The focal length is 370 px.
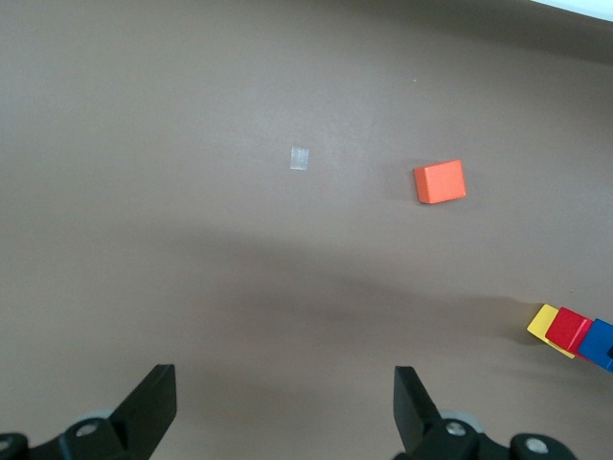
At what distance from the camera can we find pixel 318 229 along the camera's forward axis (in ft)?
1.77

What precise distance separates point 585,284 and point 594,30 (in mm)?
360

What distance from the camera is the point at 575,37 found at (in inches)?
19.91

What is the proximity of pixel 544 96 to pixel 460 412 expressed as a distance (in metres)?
0.49

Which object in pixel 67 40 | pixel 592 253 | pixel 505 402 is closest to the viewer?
pixel 67 40

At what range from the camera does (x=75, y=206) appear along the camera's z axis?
530 mm

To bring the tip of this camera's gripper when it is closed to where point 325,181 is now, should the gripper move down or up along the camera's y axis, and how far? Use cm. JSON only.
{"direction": "up", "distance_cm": 13.7}

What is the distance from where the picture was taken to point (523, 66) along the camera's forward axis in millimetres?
510

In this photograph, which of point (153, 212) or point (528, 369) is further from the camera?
point (528, 369)

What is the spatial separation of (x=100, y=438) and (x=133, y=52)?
0.53 m

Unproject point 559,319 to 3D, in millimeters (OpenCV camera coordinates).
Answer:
(355, 121, 522)

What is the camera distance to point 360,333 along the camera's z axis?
566 mm

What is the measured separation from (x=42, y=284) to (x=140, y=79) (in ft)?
1.09

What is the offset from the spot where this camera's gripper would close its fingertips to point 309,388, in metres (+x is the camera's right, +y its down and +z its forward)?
(0.011, 0.179, 0.414)

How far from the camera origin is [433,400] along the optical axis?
0.58 metres

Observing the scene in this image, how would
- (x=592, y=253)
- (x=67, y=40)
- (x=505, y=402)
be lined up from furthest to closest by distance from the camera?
(x=505, y=402) → (x=592, y=253) → (x=67, y=40)

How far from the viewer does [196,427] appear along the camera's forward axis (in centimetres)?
58.7

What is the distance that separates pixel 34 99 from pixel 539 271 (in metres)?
0.77

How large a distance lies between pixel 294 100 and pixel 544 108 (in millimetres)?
352

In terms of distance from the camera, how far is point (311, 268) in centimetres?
54.9

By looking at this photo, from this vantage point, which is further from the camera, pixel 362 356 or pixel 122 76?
pixel 362 356

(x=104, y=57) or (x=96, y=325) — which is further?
(x=96, y=325)

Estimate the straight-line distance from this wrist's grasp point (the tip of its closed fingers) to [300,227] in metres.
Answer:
0.38

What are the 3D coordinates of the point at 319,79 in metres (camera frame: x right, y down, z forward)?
(0.014, -0.213, 0.508)

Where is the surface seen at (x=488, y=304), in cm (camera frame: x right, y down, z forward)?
(27.3, 10.7, 56.1)

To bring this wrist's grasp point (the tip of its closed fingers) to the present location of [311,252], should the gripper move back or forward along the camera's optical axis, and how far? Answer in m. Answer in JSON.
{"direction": "forward", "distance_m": 0.381}

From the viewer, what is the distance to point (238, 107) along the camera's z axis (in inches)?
20.16
